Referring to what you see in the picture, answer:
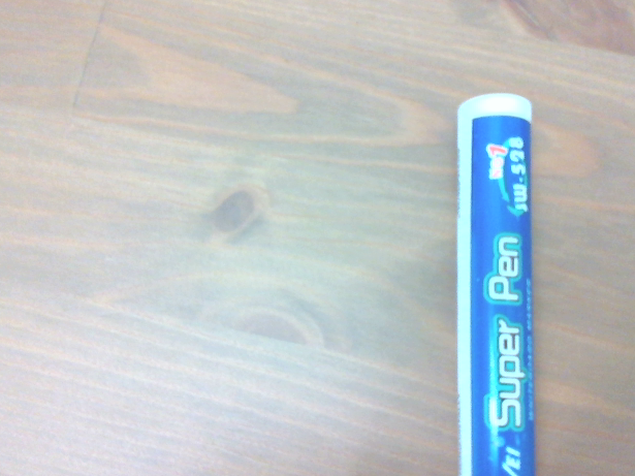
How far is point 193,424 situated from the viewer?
0.511ft

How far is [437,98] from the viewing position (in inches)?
6.55

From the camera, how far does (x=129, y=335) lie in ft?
0.525

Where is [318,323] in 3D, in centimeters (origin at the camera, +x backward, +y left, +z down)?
(-15.8, 0.0, 2.2)

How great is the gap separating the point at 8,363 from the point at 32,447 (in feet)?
0.071

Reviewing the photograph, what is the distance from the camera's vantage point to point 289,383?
156 mm

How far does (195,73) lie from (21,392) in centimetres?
9.4

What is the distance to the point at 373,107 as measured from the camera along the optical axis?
167 millimetres

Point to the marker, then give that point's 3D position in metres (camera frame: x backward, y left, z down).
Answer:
[498, 323], at (-0.144, -0.041, 0.020)

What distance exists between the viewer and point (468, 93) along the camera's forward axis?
166mm

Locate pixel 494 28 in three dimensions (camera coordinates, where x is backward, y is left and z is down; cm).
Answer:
(-16.9, -4.7, -5.6)

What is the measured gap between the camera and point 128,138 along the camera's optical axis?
169 millimetres

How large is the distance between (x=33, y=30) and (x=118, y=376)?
0.098 m

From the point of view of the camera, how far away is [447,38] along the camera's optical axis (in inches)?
6.66

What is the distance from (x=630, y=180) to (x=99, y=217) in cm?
13.7
